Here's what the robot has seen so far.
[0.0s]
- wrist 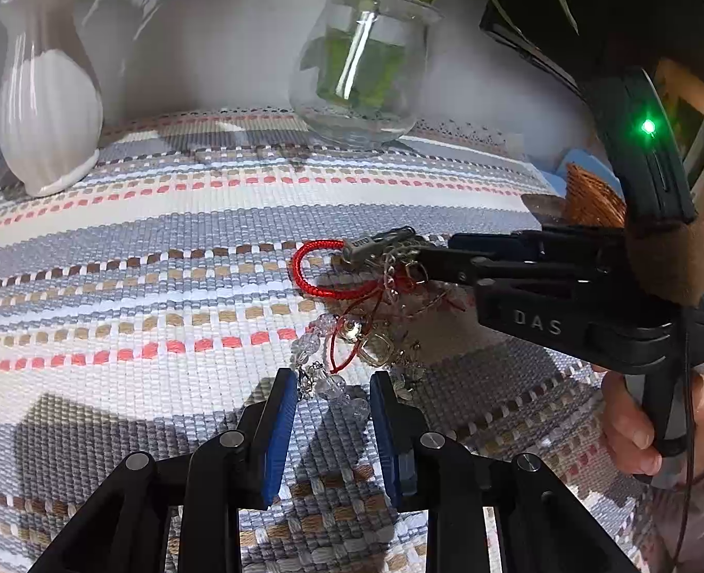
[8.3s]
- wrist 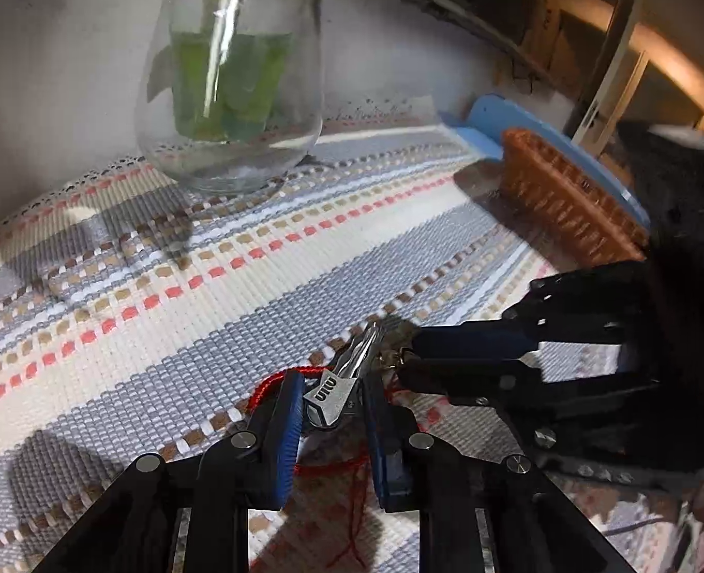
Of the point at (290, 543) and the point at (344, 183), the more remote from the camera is the point at (344, 183).
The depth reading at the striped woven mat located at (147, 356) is 119 mm.
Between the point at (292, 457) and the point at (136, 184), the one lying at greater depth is the point at (136, 184).
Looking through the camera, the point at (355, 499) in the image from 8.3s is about 106 mm away.
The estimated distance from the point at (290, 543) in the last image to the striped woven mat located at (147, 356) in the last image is 99 mm.
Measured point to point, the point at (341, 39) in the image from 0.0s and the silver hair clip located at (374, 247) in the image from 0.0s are 185 mm apart.
